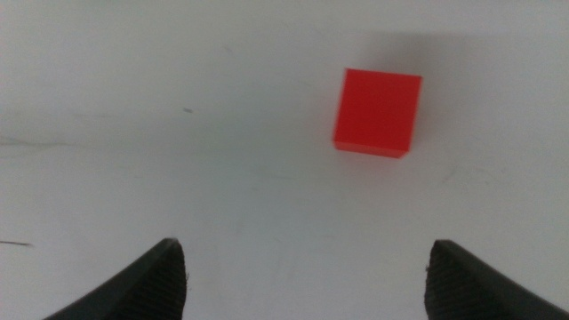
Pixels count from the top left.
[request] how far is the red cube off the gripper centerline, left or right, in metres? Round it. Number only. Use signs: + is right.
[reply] 0.05
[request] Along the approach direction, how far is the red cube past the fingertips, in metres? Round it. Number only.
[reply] 0.16
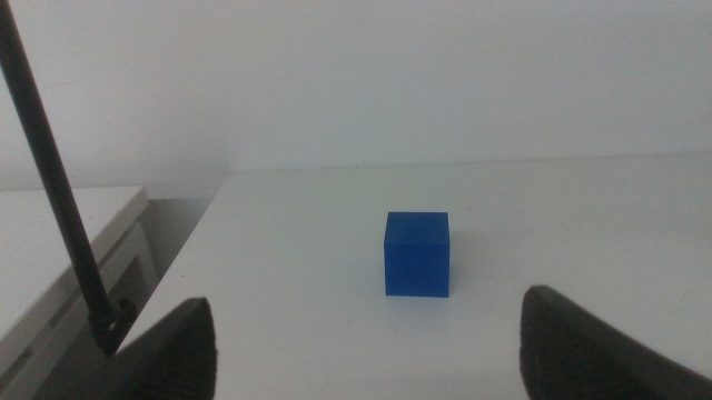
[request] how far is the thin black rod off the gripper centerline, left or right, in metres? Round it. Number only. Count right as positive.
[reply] -0.26
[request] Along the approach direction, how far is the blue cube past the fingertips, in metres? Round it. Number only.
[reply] 0.25
